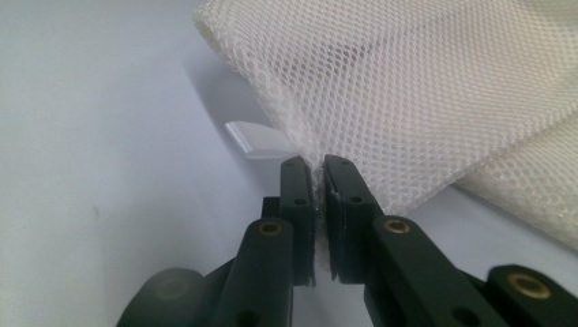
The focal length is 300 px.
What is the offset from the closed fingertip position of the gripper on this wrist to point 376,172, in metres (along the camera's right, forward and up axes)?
(0.030, 0.017, 0.003)

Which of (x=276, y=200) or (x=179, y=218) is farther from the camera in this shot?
(x=179, y=218)

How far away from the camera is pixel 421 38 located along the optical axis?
18.4 cm

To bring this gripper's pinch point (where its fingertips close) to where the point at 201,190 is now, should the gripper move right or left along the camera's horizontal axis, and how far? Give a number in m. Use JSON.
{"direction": "left", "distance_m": 0.054}

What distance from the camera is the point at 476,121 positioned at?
0.500 feet

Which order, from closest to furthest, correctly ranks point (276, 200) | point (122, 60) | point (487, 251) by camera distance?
point (276, 200) → point (487, 251) → point (122, 60)

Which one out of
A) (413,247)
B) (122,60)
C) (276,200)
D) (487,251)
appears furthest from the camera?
(122,60)

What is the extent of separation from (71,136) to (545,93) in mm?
270

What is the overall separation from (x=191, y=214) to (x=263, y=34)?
0.103 meters

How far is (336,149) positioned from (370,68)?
6.2 centimetres

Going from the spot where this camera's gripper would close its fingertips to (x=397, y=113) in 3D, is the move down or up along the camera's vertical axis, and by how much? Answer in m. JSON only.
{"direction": "up", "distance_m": 0.033}

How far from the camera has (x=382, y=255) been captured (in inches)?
2.44

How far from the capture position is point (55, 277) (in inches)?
5.08

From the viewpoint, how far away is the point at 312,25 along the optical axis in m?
0.168

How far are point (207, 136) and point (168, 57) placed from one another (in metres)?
0.072

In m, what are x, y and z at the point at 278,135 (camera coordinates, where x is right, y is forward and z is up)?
(-0.004, 0.135, 0.013)

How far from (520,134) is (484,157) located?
31 millimetres

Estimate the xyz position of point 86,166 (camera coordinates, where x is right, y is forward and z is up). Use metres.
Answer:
(-0.107, 0.156, -0.002)

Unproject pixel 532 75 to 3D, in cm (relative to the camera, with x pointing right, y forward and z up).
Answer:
(14.8, 17.8, 5.3)

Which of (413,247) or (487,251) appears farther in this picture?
(487,251)

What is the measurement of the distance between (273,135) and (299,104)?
0.022m

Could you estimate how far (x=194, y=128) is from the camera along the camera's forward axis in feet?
0.557

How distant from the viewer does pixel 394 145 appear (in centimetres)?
14.0

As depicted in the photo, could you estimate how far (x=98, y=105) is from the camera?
17.6cm

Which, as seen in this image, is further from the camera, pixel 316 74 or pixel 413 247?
pixel 316 74

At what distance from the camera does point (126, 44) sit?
20.2 cm

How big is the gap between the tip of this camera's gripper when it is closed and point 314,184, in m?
0.010
